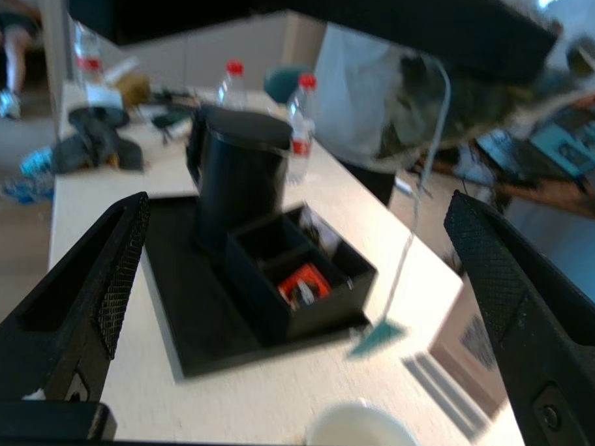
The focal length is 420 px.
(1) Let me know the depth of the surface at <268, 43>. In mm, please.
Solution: Somewhere near 2402 millimetres.
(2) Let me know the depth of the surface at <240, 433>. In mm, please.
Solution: Somewhere near 397 millimetres.
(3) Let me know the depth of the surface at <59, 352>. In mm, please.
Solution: Somewhere near 67 millimetres.
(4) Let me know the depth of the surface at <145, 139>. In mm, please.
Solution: Somewhere near 966 millimetres.
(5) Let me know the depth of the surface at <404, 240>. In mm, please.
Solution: Somewhere near 769 millimetres.
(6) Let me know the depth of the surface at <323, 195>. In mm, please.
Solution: Somewhere near 860 millimetres.
